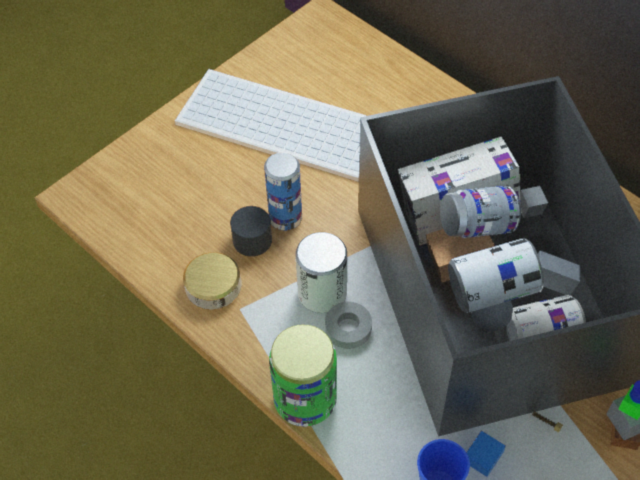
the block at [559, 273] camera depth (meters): 1.4
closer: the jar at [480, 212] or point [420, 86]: jar at [480, 212]
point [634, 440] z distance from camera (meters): 1.3
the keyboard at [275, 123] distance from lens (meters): 1.7
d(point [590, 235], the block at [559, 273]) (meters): 0.1
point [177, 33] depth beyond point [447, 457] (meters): 1.7
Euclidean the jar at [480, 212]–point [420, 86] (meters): 0.4
